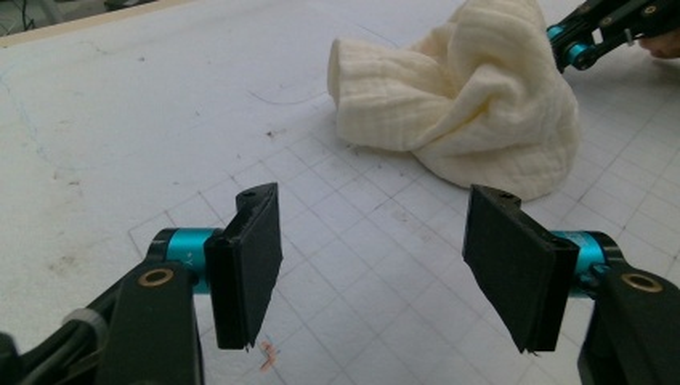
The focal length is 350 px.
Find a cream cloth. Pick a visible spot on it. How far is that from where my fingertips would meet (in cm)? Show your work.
Where the fingertips would meet: pixel (369, 215), depth ≈ 11.4 cm
Cream cloth: pixel (461, 100), depth ≈ 18.0 cm
Ahead = object depth - fingertip depth = 18.0 - 11.4 = 6.6 cm
Right of the fingertips ≈ 5.3 cm
Down from the fingertips ≈ -5.5 cm
Total distance = √(ahead² + right² + down²) = √(6.6² + 5.3² + (-5.5)²) = 10.1 cm
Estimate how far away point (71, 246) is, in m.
0.168
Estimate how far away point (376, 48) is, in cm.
20.6
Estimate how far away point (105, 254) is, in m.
0.166
